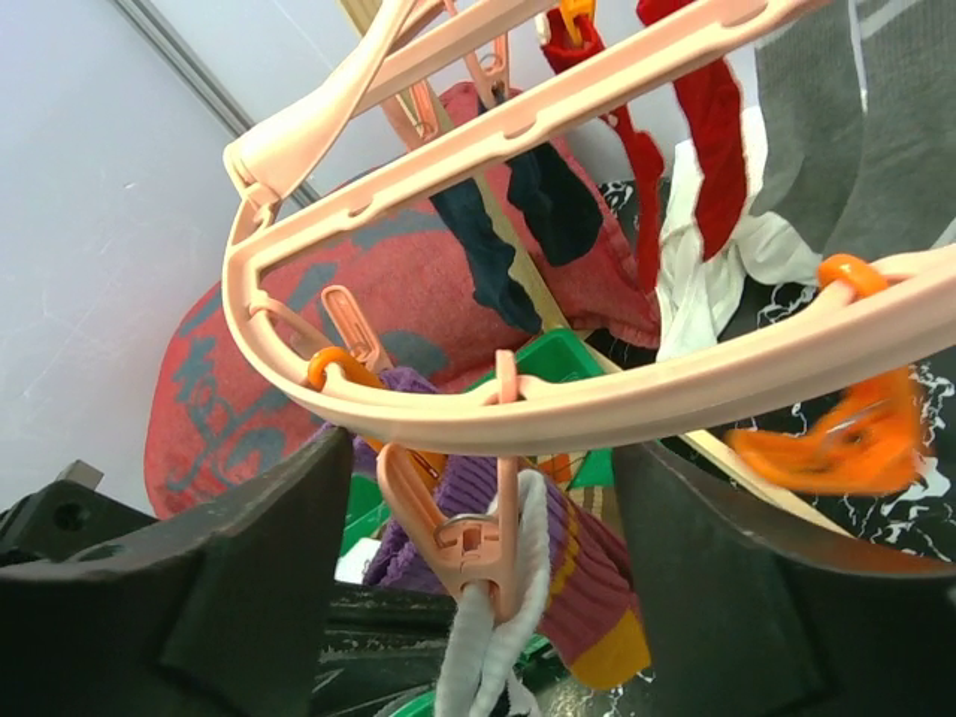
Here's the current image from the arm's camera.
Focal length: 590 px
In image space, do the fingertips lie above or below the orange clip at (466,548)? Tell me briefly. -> The fingertips appear above the orange clip at (466,548) in the image.
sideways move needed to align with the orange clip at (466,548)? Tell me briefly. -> Estimate: 0.003 m left.
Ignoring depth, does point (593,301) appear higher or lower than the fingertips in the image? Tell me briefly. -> Point (593,301) is higher in the image.
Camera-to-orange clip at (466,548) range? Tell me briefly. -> 0.146 m.
